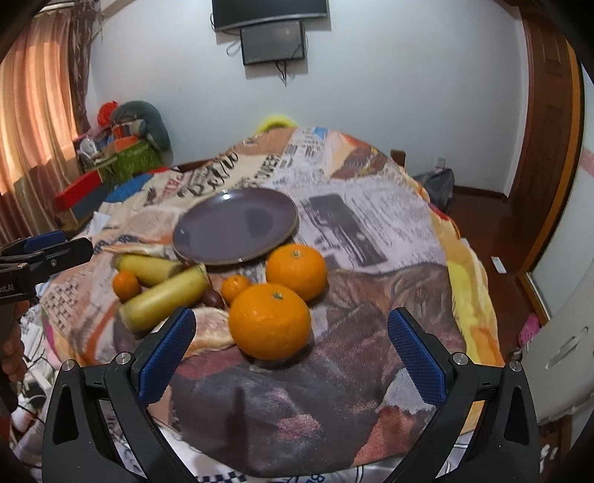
> Give the pixel coordinates of an empty purple plate. Write "none" for anything that's not in the picture.
(234, 224)
> Please compare the spot at (456, 183) and the spot at (119, 141) and say which is nearer to the camera.
The spot at (119, 141), by the look of it.
> Tell me the distance from the viewpoint to the spot at (107, 276).
Close to 26.3cm.
